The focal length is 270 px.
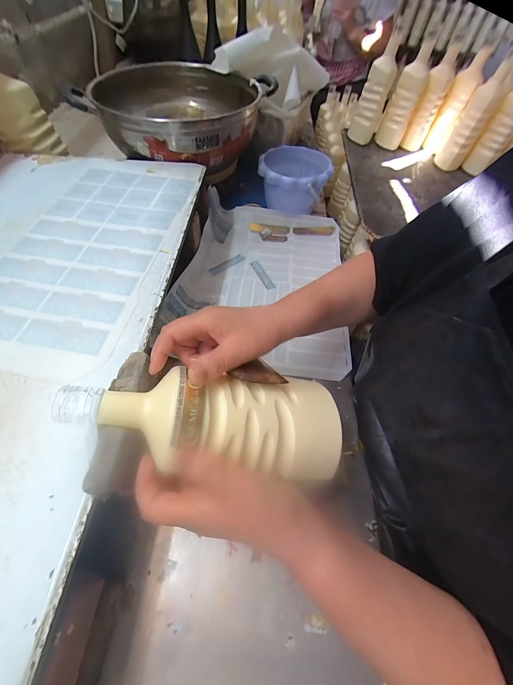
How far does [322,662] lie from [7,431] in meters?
0.38

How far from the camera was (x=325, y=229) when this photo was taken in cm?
61.9

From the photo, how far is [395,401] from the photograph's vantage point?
0.26 metres

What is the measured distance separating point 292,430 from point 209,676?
250 mm

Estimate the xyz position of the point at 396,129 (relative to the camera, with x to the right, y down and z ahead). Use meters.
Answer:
(0.444, -0.678, 0.842)

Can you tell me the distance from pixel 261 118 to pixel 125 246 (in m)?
0.57

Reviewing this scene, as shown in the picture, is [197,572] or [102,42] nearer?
[197,572]

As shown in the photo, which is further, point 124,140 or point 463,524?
point 124,140

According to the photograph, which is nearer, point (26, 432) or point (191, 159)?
point (26, 432)

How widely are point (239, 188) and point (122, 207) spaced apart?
1.161 ft

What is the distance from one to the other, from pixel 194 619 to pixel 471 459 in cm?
30.9

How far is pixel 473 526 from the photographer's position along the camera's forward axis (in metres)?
0.20

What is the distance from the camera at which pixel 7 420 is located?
0.25m

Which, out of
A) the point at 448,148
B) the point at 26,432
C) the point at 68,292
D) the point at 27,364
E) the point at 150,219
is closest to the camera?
the point at 26,432

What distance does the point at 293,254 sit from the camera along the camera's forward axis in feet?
1.92

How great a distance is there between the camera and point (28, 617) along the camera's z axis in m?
0.18

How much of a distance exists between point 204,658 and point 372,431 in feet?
0.91

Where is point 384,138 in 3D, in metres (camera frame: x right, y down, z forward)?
(0.415, -0.662, 0.862)

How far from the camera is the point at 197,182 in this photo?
0.46 metres

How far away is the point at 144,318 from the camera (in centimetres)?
31.4

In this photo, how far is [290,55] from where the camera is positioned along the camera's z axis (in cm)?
64.0

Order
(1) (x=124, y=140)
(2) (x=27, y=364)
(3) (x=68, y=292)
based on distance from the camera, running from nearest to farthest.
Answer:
(2) (x=27, y=364)
(3) (x=68, y=292)
(1) (x=124, y=140)

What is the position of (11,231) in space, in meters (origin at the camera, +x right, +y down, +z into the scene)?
(-0.357, -0.161, 0.385)
